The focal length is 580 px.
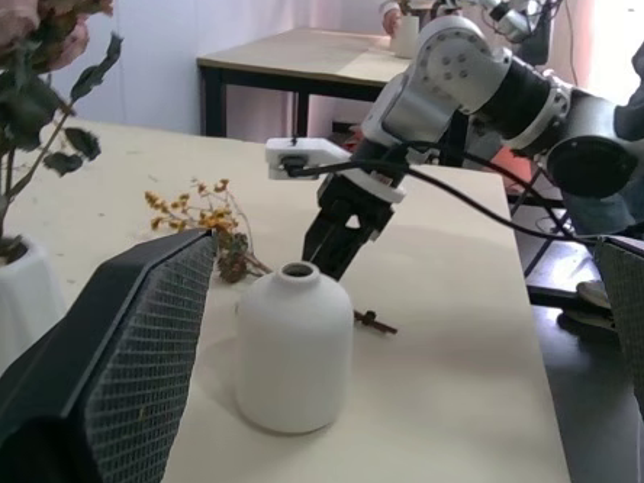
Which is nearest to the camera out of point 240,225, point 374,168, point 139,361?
point 139,361

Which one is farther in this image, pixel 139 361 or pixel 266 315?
pixel 266 315

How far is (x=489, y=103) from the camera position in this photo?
0.409 meters

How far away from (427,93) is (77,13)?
0.252 m

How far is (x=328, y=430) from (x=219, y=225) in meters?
0.233

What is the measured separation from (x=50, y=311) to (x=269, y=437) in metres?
0.150

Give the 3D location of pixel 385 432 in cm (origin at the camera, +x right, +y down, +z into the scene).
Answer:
(3.9, 11.8, 35.7)

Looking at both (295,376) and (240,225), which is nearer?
(295,376)

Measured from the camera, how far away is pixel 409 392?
15.38 inches

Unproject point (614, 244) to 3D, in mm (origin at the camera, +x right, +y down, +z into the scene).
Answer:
(52, 1, 98)

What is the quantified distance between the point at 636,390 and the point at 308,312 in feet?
0.811

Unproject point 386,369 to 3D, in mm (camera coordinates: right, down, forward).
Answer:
(46, 90, 409)

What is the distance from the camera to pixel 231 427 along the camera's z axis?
1.160 feet

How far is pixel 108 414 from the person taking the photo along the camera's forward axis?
2.56 inches

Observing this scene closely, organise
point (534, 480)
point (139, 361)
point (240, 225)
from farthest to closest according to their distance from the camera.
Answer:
point (240, 225) > point (534, 480) > point (139, 361)

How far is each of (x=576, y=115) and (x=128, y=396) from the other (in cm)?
40.6

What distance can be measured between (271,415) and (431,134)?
234 millimetres

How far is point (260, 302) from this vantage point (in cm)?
33.5

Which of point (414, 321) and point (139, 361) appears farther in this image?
point (414, 321)

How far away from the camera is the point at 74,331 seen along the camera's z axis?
0.225ft

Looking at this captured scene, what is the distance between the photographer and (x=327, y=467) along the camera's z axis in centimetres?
33.0

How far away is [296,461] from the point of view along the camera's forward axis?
334 mm

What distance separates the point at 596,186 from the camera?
0.405m
